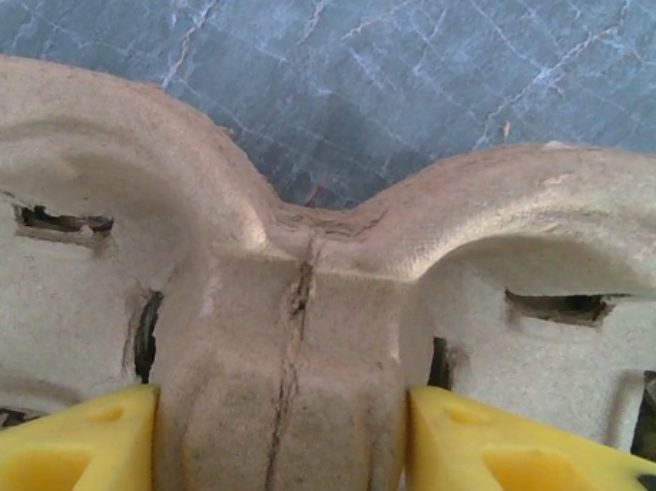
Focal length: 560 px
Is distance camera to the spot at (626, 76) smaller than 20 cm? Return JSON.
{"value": true}
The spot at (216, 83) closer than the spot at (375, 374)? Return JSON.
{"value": false}
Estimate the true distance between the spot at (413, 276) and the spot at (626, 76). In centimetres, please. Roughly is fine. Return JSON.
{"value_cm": 10}
